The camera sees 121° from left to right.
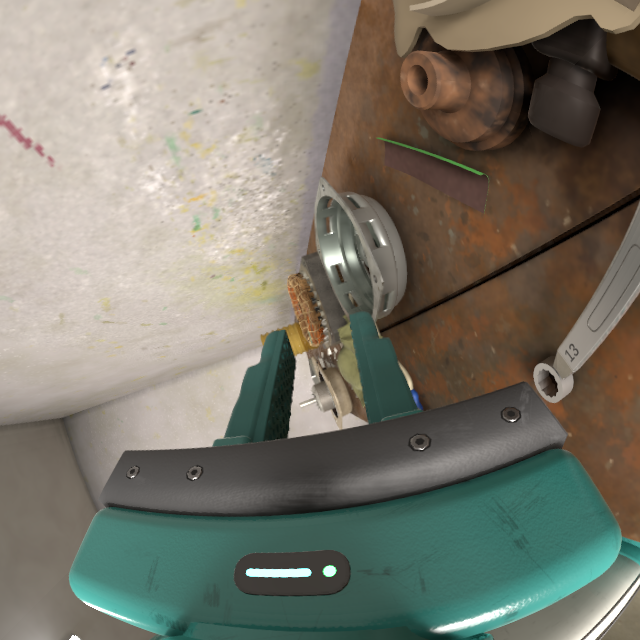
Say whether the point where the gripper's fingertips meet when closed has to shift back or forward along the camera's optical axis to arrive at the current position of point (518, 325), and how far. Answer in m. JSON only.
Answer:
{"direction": "back", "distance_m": 0.022}

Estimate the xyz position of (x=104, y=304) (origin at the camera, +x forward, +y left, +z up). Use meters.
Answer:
(0.477, 0.411, 0.030)

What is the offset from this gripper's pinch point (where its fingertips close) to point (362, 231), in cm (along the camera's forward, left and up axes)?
(5.0, -2.9, 7.1)

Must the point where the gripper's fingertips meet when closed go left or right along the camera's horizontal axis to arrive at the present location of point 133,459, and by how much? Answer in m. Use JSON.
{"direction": "left", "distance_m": 0.052}

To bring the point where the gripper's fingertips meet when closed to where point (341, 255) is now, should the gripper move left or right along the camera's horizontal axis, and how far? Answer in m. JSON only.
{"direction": "right", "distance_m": 0.022}

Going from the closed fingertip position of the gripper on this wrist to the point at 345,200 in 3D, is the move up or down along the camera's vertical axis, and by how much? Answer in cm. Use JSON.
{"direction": "up", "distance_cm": 9.9}

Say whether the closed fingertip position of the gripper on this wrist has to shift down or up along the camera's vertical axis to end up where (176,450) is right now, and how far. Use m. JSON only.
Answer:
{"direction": "down", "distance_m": 0.025}

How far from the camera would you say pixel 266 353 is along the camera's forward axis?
13.1 centimetres

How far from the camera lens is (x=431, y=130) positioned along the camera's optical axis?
0.14m

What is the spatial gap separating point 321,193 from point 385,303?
0.380 feet

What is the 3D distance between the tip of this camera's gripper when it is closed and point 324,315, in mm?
207

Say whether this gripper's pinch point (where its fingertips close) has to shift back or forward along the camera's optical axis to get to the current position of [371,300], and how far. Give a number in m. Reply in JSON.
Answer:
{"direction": "forward", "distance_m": 0.142}

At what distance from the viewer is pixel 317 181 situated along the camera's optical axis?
15.82 inches

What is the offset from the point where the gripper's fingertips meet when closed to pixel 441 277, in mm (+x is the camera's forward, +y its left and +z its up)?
(33, -78, 37)

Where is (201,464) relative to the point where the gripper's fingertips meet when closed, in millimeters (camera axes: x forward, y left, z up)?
(-90, 29, -25)

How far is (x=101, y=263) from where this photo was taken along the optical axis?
0.36 metres

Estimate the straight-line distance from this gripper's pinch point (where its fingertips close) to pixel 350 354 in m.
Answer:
0.23

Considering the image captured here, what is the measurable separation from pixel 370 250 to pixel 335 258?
12.3cm

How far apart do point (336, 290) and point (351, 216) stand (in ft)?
0.39

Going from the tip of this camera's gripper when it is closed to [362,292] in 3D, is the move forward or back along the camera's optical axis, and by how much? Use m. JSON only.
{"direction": "forward", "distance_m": 0.152}
